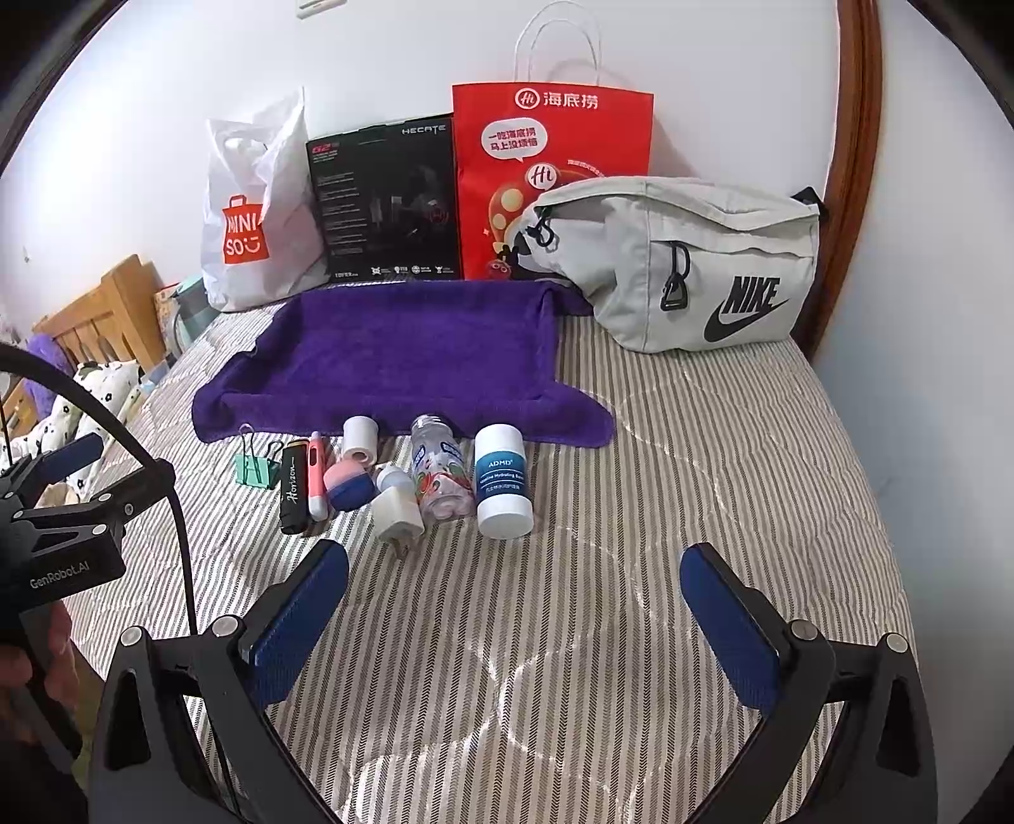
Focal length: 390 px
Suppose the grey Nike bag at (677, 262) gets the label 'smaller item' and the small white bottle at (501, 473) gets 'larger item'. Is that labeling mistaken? Yes.
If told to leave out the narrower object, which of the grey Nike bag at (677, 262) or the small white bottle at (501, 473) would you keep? The grey Nike bag.
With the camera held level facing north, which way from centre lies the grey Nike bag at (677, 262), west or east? East.
